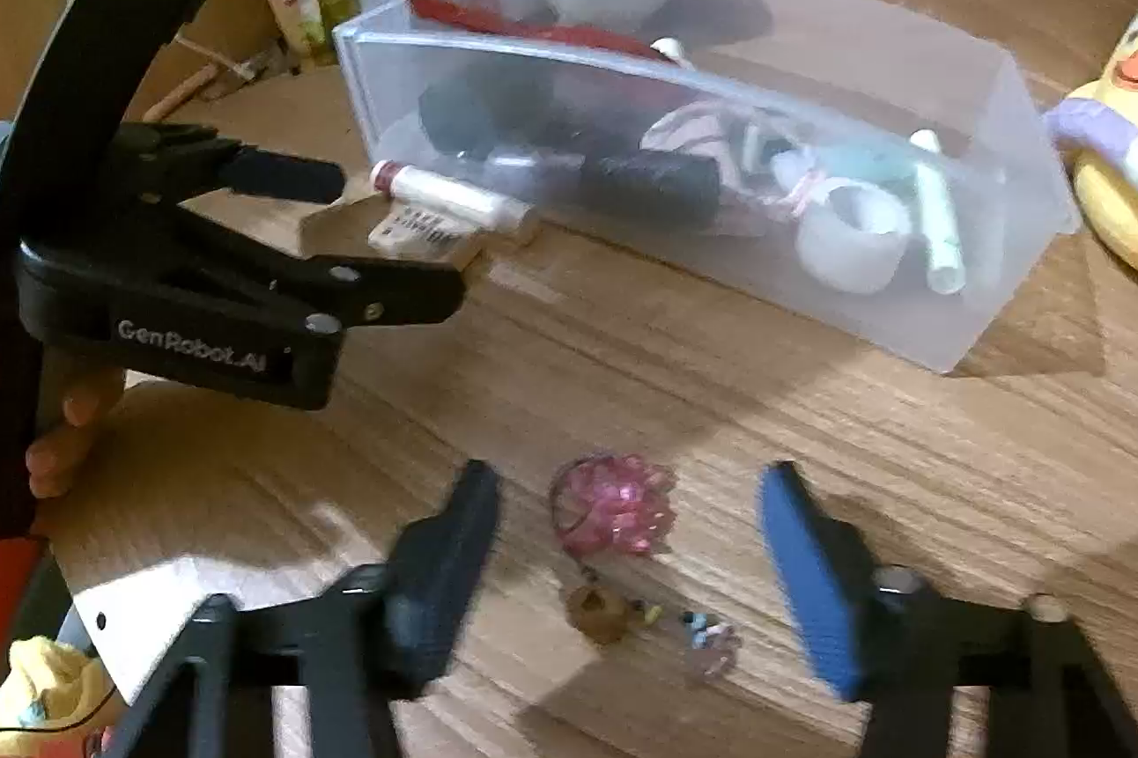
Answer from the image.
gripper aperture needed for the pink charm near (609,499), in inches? roughly 1.2 inches
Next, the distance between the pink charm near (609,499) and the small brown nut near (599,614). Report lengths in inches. Looks like 1.3 inches.
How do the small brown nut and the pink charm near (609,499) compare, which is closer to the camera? The small brown nut is closer to the camera.
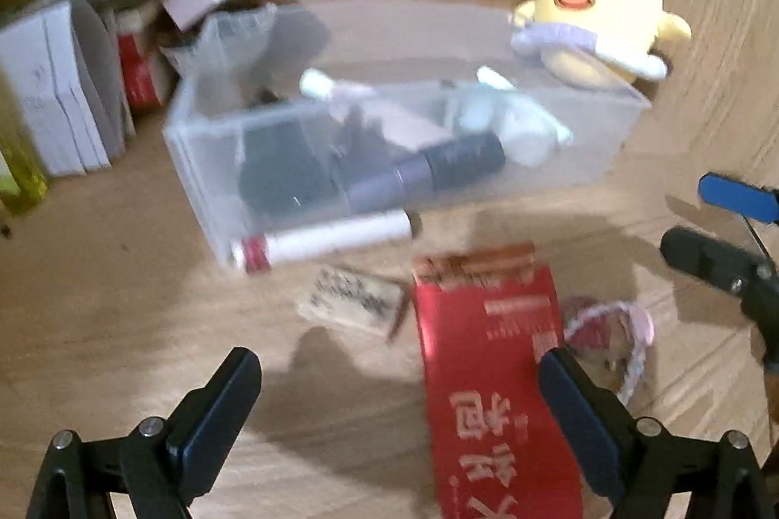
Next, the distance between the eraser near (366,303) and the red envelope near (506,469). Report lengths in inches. Looks like 3.4 inches.
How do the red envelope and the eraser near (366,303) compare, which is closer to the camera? The red envelope is closer to the camera.
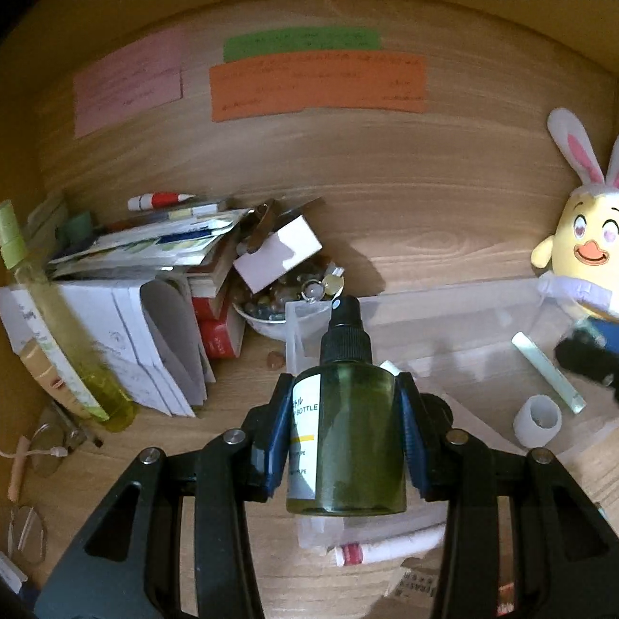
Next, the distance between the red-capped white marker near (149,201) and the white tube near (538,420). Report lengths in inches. Looks like 16.1 inches.
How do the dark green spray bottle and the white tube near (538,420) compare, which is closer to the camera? The dark green spray bottle is closer to the camera.
